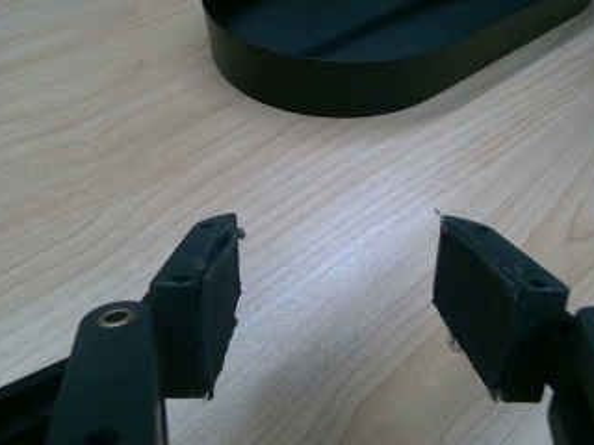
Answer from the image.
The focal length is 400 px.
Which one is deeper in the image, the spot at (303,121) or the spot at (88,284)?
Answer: the spot at (303,121)
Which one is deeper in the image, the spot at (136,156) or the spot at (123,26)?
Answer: the spot at (123,26)
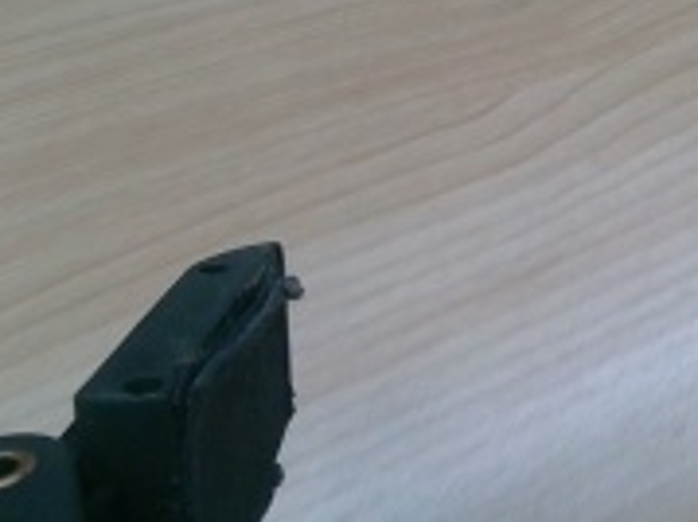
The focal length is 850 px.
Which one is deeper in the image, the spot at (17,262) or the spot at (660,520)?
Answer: the spot at (17,262)
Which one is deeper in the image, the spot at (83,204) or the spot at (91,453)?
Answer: the spot at (83,204)
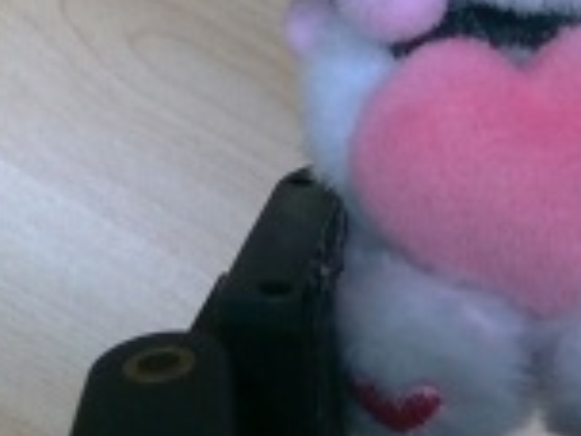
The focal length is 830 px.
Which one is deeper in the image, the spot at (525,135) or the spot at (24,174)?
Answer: the spot at (24,174)
